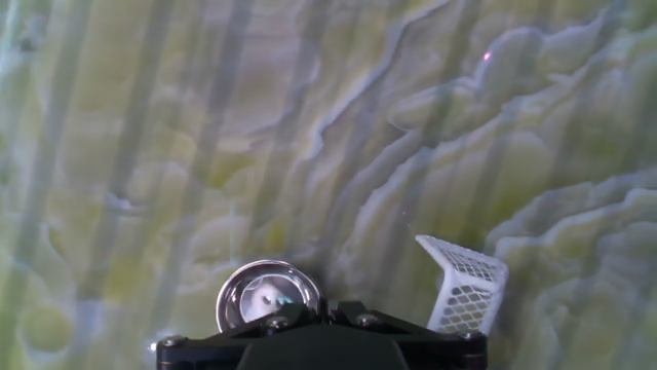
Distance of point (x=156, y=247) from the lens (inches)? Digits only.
10.3

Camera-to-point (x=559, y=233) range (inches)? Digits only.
11.0

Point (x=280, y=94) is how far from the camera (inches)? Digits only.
10.1

